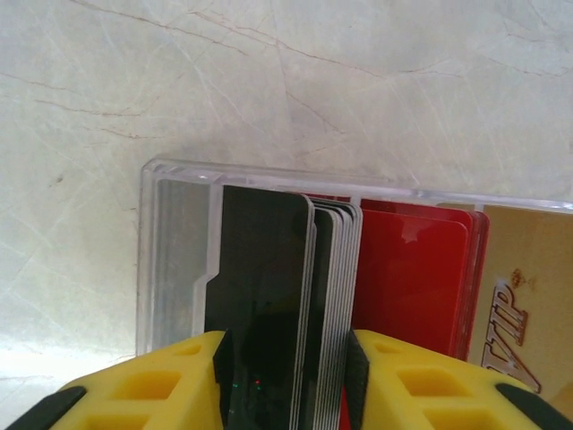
the surface at (40, 311) z distance from camera ... 11.3 centimeters
the surface at (108, 138) z distance from camera ... 11.2 centimeters
the surface at (368, 393) z distance from camera ... 7.2 centimeters
the surface at (72, 307) z distance from camera ... 11.6 centimeters
the surface at (524, 16) z distance from camera ... 15.8 centimeters
